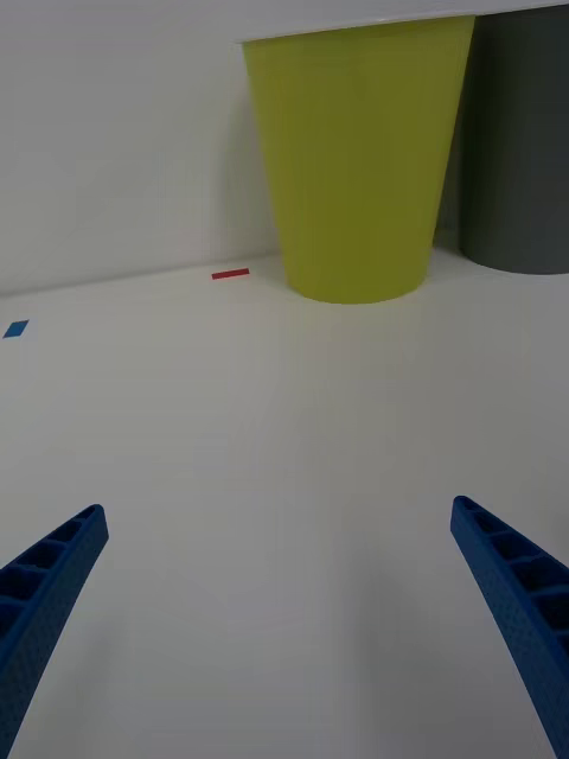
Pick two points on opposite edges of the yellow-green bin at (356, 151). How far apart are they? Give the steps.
Actual size ≈ 22.6 cm
Edge pixels: (357, 27), (391, 296)
Size in pixels = √((391 - 357)² + (296 - 27)²) = 271 px
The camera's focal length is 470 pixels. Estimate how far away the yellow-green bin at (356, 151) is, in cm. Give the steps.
Depth = focal length · actual size / size in pixels = 470 · 22.6 / 271 = 39.2 cm
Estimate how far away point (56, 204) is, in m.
0.522
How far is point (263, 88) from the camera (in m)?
0.381
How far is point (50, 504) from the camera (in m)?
0.276
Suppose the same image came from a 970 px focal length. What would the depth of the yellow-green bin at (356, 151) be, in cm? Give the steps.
Depth = focal length · actual size / size in pixels = 970 · 22.6 / 271 = 80.9 cm
